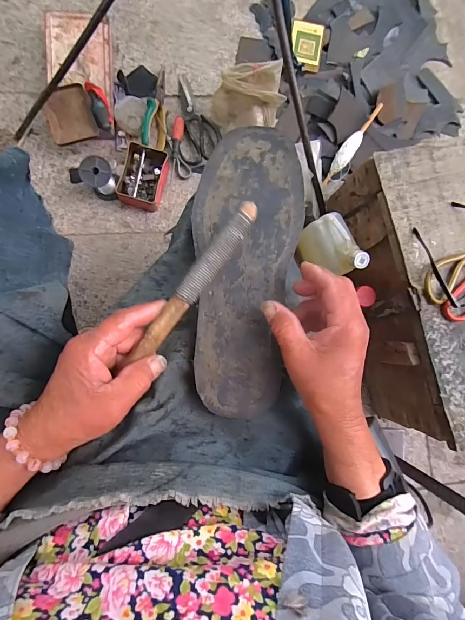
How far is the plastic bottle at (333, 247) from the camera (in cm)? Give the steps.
Edges: (311, 222), (347, 273)
True size ≈ 11.7 cm
Size in the image = √((347 − 311)² + (273 − 222)²) = 62 px
Focal length ≈ 340 px
Depth = focal length × true size ÷ size in the image = 340 × 11.7 ÷ 62 = 64.2 cm
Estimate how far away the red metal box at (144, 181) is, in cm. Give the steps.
Edges: (152, 148), (134, 207)
True size ≈ 12.8 cm
Size in the image = √((152 − 134)² + (207 − 148)²) = 62 px
Depth = focal length × true size ÷ size in the image = 340 × 12.8 ÷ 62 = 70.2 cm
